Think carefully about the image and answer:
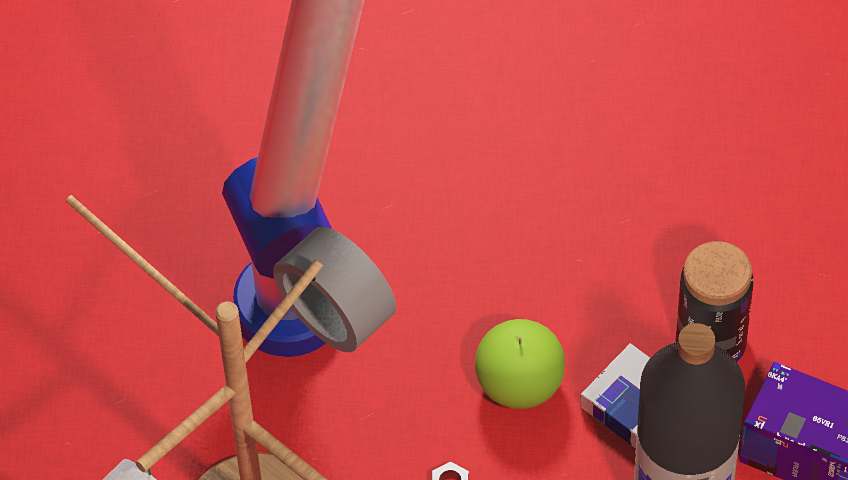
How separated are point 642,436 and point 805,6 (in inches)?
24.52

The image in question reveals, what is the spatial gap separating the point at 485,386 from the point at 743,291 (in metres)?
0.250

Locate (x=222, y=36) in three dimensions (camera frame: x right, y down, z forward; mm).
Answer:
(-197, -199, 3337)

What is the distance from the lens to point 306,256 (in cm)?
284.7

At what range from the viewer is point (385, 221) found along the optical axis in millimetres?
3221

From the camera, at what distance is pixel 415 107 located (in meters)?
3.288

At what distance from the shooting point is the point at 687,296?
303.8 centimetres

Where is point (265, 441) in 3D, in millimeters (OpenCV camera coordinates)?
(-134, 170, 2875)

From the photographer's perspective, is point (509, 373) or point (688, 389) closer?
point (688, 389)

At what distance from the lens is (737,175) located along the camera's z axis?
10.628 ft

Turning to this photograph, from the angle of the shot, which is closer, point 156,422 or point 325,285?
point 325,285

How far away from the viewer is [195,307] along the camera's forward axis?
9.134 ft

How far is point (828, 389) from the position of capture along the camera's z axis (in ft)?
9.933

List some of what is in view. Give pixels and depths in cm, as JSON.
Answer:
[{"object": "bottle", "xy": [689, 411], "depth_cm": 282.3}]

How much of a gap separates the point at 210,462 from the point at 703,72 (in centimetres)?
62.7

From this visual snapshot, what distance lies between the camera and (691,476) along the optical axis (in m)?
2.901

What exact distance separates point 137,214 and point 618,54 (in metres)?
0.494

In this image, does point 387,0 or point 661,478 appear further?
point 387,0
